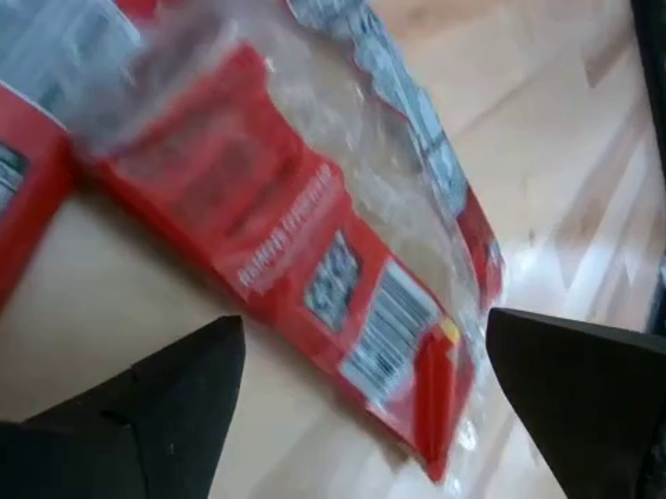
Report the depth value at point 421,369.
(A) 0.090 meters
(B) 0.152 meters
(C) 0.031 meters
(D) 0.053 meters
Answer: (B)
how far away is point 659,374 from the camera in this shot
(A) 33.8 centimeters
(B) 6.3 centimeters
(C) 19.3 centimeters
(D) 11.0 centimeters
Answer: (B)
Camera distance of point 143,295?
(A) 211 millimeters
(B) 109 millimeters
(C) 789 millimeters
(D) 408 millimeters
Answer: (B)
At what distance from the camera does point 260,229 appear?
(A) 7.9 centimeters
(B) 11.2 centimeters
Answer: (B)
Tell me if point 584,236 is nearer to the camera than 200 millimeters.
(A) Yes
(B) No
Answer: (B)
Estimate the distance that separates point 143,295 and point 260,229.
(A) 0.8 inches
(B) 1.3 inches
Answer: (B)
